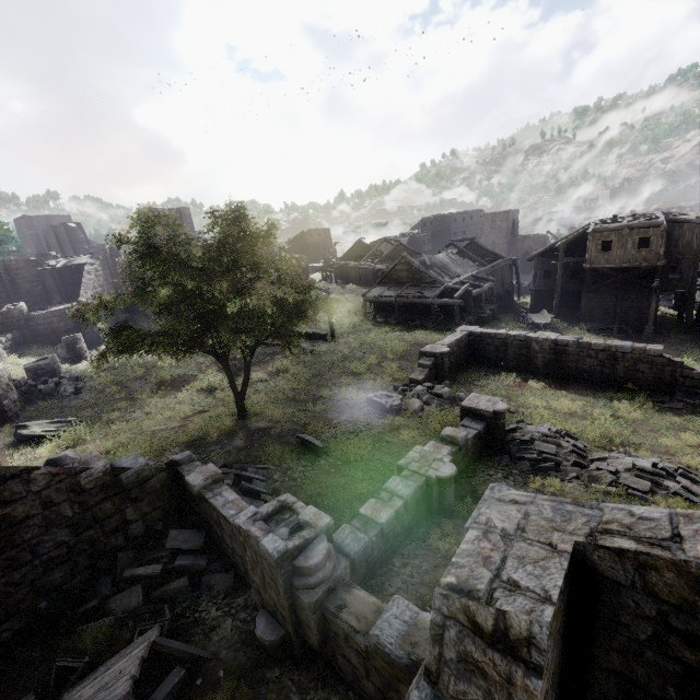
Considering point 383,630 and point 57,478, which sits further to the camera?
point 57,478

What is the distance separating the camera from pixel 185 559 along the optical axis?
8828 mm

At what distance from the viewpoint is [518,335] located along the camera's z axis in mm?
21938

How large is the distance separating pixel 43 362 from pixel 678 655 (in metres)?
28.5

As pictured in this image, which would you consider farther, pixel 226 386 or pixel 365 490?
pixel 226 386

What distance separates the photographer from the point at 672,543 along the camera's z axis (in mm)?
2434

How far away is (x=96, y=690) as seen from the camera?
19.3 ft

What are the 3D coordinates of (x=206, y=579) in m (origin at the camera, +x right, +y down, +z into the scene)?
(-3.59, 5.71, 8.73)

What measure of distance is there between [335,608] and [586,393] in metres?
18.3

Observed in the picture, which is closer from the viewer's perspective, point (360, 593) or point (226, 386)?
point (360, 593)

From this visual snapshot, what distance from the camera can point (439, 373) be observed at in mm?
20891

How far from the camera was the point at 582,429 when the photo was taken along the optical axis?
1542 centimetres

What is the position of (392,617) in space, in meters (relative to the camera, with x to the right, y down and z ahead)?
(0.64, 4.06, 5.32)

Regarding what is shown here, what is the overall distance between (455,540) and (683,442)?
11506 millimetres

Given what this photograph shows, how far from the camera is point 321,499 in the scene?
1158 cm

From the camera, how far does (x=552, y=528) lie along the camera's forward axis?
2865mm

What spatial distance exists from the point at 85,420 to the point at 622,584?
2119 centimetres

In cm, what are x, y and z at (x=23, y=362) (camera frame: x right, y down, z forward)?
(-2316, 89, 2483)

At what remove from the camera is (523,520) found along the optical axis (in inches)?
118

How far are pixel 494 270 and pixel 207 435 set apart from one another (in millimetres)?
35653

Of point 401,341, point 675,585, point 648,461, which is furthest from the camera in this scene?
point 401,341

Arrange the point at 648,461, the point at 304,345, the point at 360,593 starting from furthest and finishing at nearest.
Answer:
the point at 304,345 > the point at 648,461 > the point at 360,593

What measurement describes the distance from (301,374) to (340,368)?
3.03m
